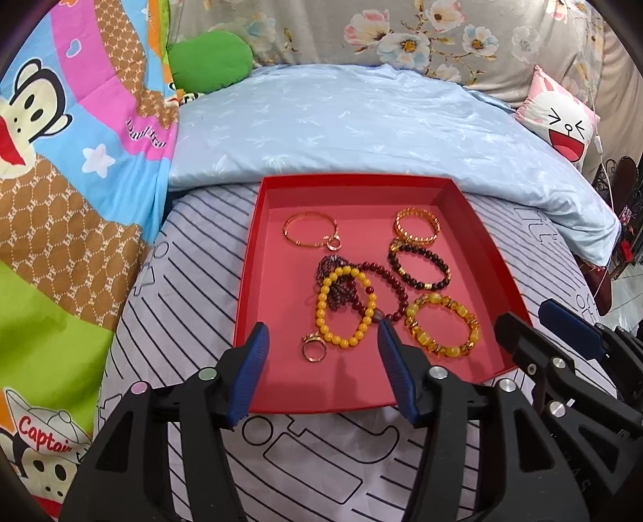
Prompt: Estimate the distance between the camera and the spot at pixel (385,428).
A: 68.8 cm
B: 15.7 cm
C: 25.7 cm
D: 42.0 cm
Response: B

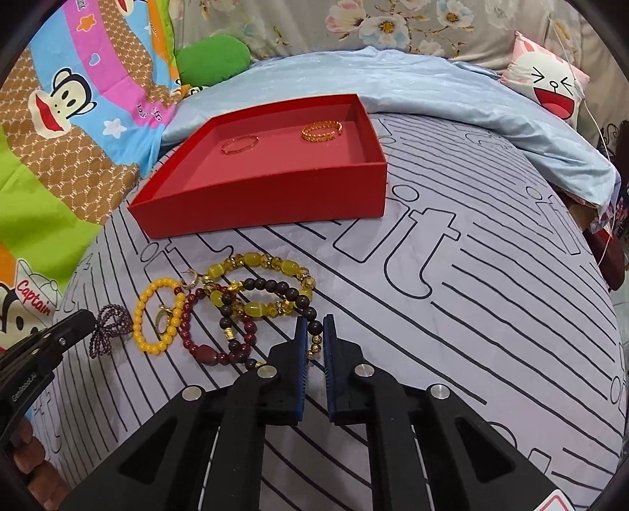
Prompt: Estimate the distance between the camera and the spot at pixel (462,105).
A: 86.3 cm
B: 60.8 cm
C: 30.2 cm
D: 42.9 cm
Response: C

